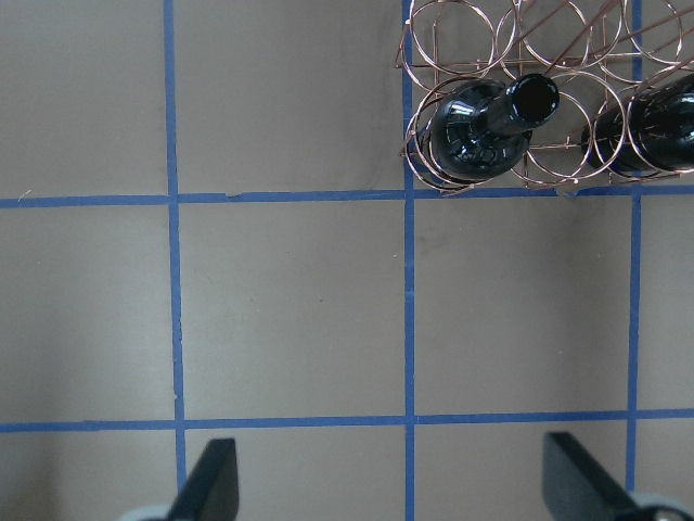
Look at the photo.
In this image, the depth of the surface at 133,261 is roughly 52 centimetres.
In camera coordinates, the surface at 621,401 has a depth of 54 centimetres.
The nearer to the camera, of the surface at 657,92 and the surface at 363,154, is the surface at 657,92.
